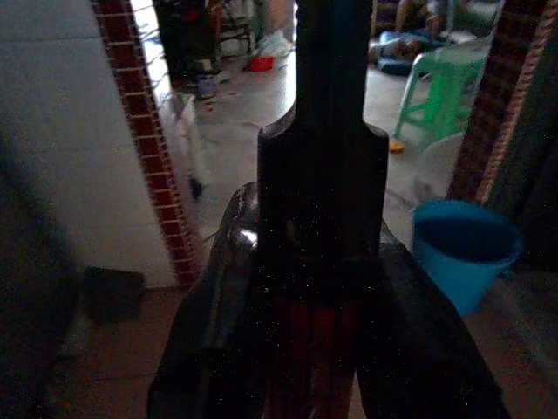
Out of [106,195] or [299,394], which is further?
[106,195]

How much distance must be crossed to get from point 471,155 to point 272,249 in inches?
46.21

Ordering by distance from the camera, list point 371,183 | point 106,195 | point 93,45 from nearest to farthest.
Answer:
point 371,183, point 93,45, point 106,195

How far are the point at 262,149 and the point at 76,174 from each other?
0.957 m

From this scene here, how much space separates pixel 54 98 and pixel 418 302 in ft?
2.995

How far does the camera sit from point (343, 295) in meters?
0.067

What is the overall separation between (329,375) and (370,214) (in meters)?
0.038

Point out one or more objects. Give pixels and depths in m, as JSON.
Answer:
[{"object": "red handle", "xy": [317, 345], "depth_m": 0.073}]

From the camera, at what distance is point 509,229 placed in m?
0.918

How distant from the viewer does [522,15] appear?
2.796ft

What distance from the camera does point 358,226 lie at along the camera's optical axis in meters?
0.064

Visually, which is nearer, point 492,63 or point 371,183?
point 371,183

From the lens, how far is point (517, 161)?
96.3 centimetres

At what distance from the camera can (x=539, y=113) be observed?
2.906ft

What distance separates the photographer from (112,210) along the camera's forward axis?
3.092 feet

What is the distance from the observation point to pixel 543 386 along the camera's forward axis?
83.6 cm

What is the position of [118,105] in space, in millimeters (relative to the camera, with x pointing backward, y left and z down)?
(-780, 360, -229)

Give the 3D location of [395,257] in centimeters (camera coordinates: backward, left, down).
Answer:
(-7.1, -2.3, 1.0)
